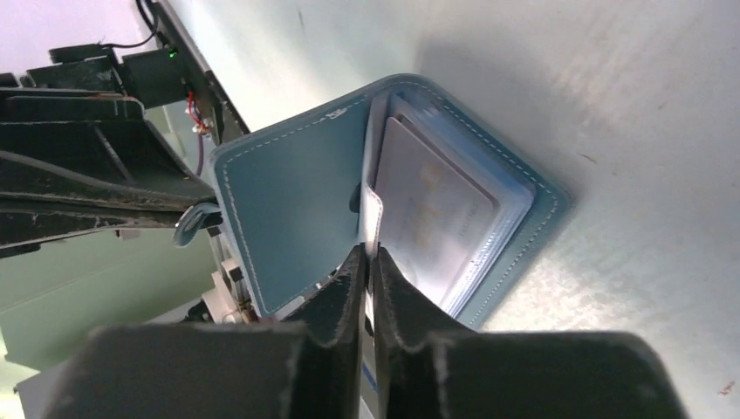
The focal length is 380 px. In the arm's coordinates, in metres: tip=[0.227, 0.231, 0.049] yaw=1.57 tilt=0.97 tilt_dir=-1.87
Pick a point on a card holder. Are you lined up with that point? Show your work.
Card holder: pixel (291, 170)
Where the gripper would land if lowered straight down: (413, 230)
Gap right in the picture ≈ -0.025 m
Gap up in the picture ≈ 0.031 m
Picture right, in the arm's axes = (cos(yaw), sin(yaw)) = (cos(1.57), sin(1.57)) = (0.001, 1.000)
Picture up, in the arm's axes = (-sin(yaw), cos(yaw)) = (-1.000, 0.001)
Move = gap right × picture right + gap up × picture up = -0.025 × (0.001, 1.000) + 0.031 × (-1.000, 0.001) = (-0.031, -0.025) m
New position = tip + move = (0.227, 0.231) + (-0.031, -0.025) = (0.196, 0.206) m
Length of the move = √((-0.031)² + (-0.025)²) = 0.040 m
Lined up (within 0.02 m)? 0.040 ≥ 0.02, so no
